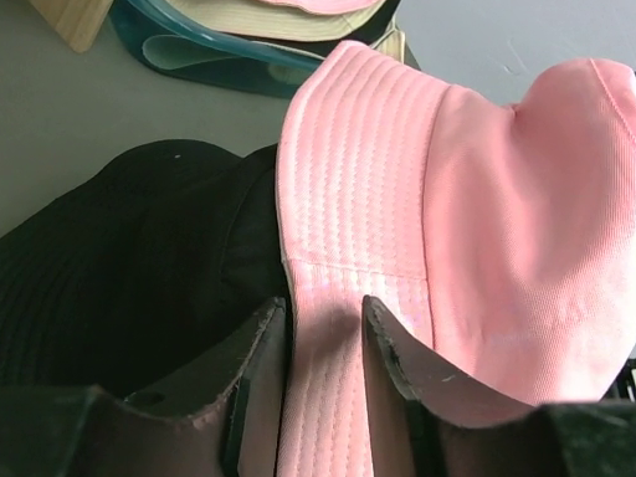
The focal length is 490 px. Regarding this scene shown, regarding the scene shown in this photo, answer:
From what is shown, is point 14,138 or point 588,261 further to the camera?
point 14,138

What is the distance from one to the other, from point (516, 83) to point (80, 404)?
0.883 m

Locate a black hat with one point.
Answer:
[101, 270]

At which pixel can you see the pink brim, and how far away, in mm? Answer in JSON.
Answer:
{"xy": [324, 444], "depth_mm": 138}

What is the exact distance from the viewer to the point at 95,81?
1.343ft

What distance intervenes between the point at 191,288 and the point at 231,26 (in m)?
0.364

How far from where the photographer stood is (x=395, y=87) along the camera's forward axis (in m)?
0.202

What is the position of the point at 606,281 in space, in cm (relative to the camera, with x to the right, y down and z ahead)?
(9.2, 1.4, 15.3)

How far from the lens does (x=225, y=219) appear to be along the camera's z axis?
159 mm

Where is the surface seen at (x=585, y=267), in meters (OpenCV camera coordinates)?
(0.086, 0.009, 0.154)

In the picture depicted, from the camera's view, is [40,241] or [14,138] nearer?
[40,241]

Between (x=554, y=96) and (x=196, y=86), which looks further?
(x=196, y=86)

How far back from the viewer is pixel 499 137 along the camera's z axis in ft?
0.619

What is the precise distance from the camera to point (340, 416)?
142 millimetres

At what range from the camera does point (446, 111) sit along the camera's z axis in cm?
20.0

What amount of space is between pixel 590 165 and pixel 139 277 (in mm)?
161

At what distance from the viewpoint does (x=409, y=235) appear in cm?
17.4

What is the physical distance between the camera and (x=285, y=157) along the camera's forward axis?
0.166m
